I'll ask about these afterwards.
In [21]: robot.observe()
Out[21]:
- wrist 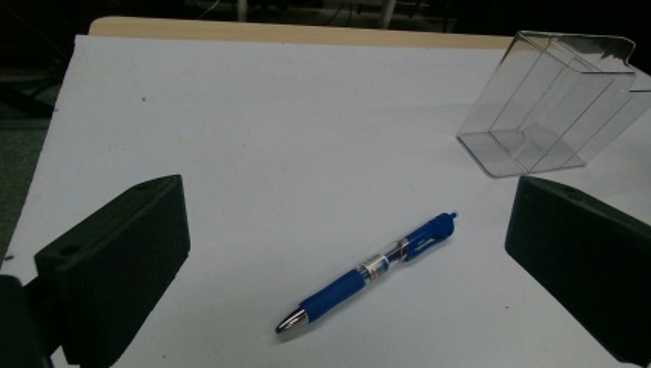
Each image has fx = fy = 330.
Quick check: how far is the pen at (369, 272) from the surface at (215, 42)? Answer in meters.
From the pen at (369, 272) to the surface at (215, 42) it is 0.291 m.
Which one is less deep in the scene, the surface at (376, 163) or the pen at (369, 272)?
Of the surface at (376, 163) and the pen at (369, 272), the lower depth value goes to the pen at (369, 272).
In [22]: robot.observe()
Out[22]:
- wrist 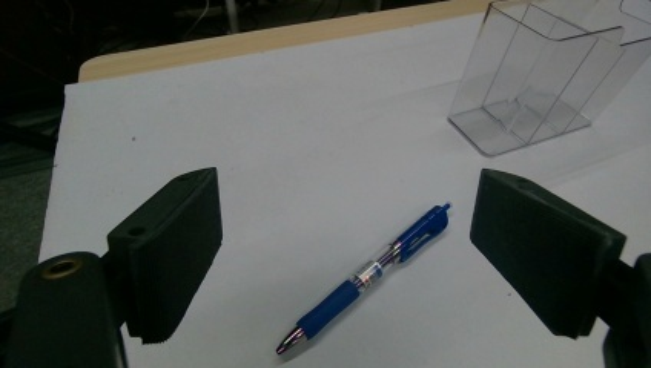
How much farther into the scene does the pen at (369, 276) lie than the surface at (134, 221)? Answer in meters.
From the camera, the pen at (369, 276) is more distant than the surface at (134, 221) by 0.120 m.
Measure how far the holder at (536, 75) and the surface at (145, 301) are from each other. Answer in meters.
The surface at (145, 301) lies at a distance from the holder at (536, 75) of about 0.247 m.
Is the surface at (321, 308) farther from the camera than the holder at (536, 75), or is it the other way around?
Of the pair the surface at (321, 308) and the holder at (536, 75), the one farther out is the holder at (536, 75).
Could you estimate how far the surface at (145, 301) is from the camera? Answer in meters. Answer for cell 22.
The surface at (145, 301) appears at a camera distance of 0.067 m.
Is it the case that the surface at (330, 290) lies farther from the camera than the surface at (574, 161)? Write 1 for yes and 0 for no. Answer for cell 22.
0
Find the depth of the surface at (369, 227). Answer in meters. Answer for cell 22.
The surface at (369, 227) lies at roughly 0.224 m from the camera.
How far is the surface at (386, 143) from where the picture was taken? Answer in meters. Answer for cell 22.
The camera's distance to the surface at (386, 143) comes out to 0.279 m.
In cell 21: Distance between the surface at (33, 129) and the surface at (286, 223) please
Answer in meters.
Measured in 3D, the distance from the surface at (33, 129) to the surface at (286, 223) is 1.164 m.
